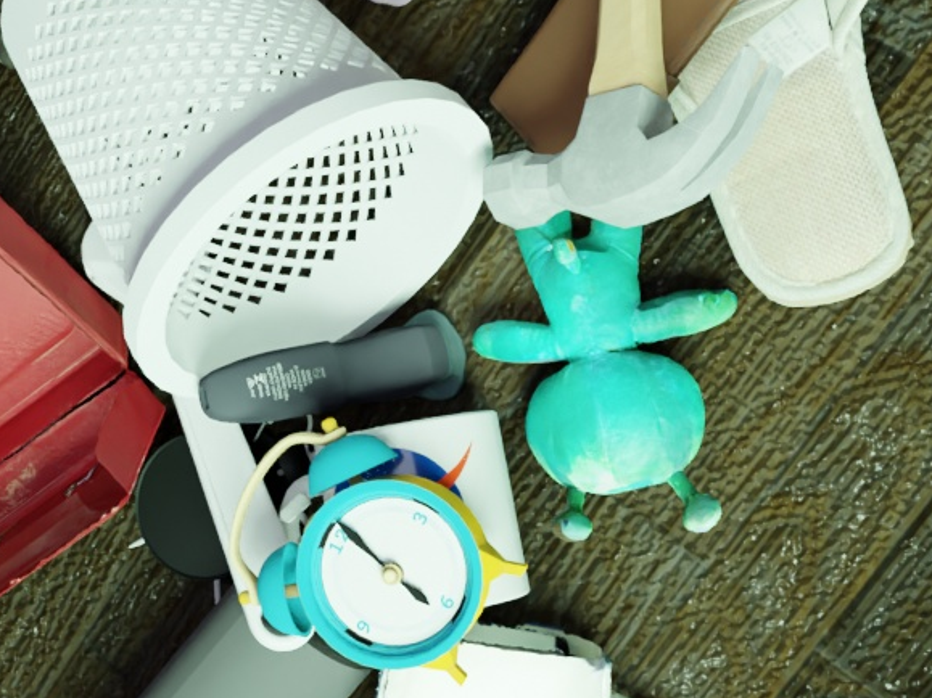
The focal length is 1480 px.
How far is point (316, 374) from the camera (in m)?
0.710
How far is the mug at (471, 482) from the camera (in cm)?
73.0
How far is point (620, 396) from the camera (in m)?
0.673
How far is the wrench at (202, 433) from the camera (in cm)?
76.0
